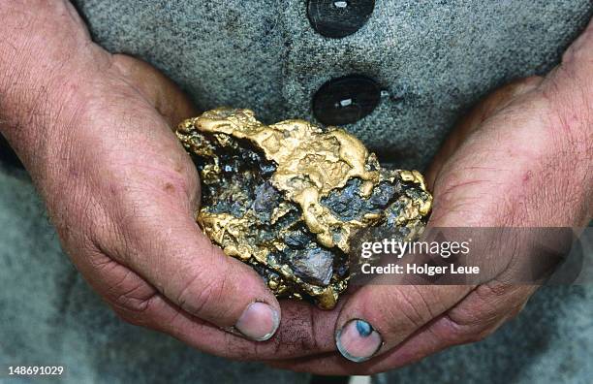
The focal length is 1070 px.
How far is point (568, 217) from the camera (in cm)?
39.6
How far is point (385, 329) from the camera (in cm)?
38.0
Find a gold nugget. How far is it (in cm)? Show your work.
Position in the image: (295, 197)
Edge pixels: (176, 133), (415, 238)
Span in the image = sqrt((415 - 176)^2 + (238 - 133)^2) = 261 px
True span: about 9.4 cm
Distance = focal length * true span / span in the image = 1070 * 9.4 / 261 = 38.5 cm
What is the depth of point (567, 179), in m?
0.393
